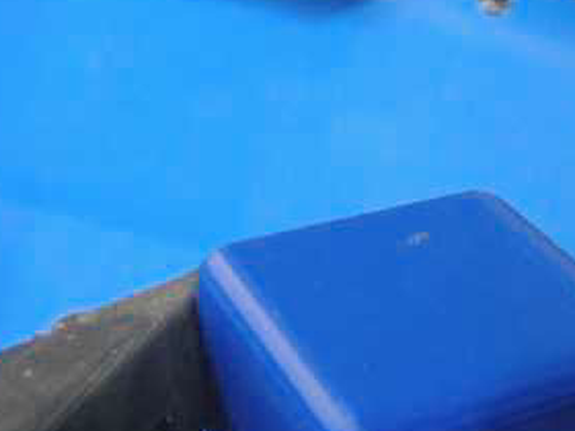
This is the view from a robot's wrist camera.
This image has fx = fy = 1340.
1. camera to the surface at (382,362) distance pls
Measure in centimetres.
12.0
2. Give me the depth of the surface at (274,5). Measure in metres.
0.654
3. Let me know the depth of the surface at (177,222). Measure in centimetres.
56.4
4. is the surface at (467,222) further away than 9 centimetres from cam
yes
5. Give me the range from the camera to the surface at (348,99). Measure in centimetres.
62.8
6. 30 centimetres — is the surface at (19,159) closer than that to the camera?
no
